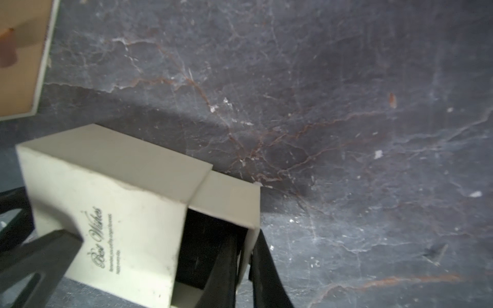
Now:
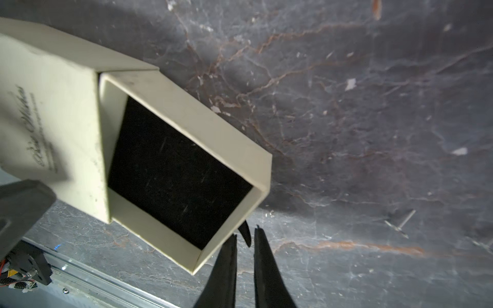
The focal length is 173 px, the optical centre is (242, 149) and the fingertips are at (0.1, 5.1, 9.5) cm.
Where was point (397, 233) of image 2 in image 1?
[435, 264]
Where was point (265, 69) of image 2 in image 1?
[303, 149]
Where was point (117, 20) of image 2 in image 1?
[160, 122]
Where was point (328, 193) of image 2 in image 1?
[368, 240]
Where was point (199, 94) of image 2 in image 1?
[242, 173]
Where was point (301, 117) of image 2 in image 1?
[338, 183]
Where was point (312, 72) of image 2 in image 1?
[344, 148]
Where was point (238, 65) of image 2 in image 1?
[278, 148]
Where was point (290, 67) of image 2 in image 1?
[325, 146]
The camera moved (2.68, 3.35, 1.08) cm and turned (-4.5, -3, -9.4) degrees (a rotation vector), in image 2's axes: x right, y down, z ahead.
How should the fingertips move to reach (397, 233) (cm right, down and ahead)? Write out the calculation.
Match in image 1: (435, 264)
Lens distortion: small
Without the rotation = (435, 264) rotated by (4.5, 3, 9.4) degrees = (424, 281)
Parallax in y = 281 − 233 = 48 px
Pixels from centre = 281 − 149 = 132 px
Depth = (focal length × move down − pixels from centre × move ahead) / parallax = (173 × 3.35 − 132 × 1.08) / 48 = (579.55 − 142.56) / 48 = 436.99 / 48 = 9.1 cm
Right of the camera ≈ 8.2 cm
Down from the camera ≈ 4.1 cm
From the fingertips = (right, down, depth) − fingertips = (8.2, 4.1, 9.1) − (0.1, 5.1, 9.5) = (8.1, -1.0, -0.4) cm
Between the fingers? no
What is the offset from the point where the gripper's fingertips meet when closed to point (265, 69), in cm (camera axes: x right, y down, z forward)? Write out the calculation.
Match in image 1: (303, 149)
Lens distortion: small
Without the rotation = (303, 149) rotated by (4.5, 3, 9.4) degrees = (314, 146)
Parallax in y = 146 − 69 = 77 px
Pixels from centre = 146 − 149 = -3 px
Depth = (focal length × move down − pixels from centre × move ahead) / parallax = (173 × 3.35 − (-3) × 1.08) / 77 = (579.55 − (-3.24)) / 77 = 582.79 / 77 = 7.6 cm
Right of the camera ≈ 1.0 cm
Down from the camera ≈ -3.3 cm
From the fingertips = (right, down, depth) − fingertips = (1.0, -3.3, 7.6) − (0.1, 5.1, 9.5) = (0.9, -8.4, -1.9) cm
Between the fingers? no
